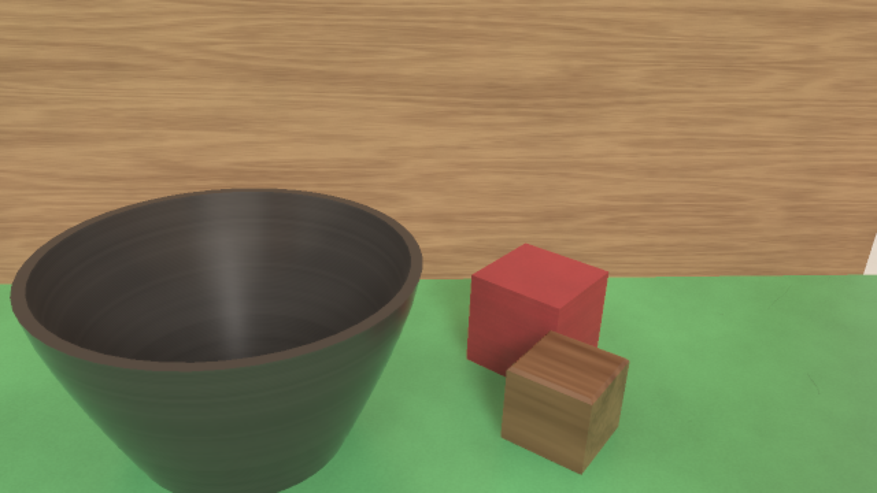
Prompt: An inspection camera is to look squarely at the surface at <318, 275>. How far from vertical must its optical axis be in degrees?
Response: 69

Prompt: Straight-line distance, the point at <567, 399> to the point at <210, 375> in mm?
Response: 96

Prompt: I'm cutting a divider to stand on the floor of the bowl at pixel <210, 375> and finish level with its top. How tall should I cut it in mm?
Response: 54

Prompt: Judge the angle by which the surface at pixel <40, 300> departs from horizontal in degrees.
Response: 76

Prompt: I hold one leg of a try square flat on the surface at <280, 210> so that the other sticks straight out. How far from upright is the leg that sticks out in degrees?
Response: 77

